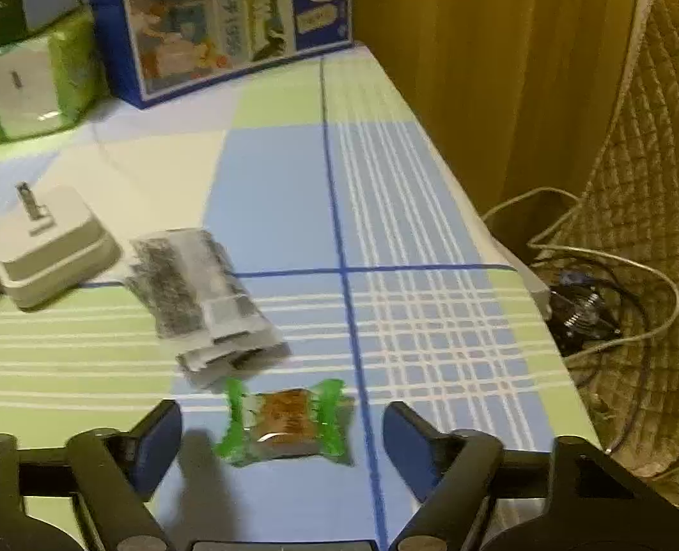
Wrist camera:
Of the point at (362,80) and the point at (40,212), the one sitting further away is the point at (362,80).
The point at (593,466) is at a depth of 3 inches.
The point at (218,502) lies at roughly 6 inches from the camera.
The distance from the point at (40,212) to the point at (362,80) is 13 inches.
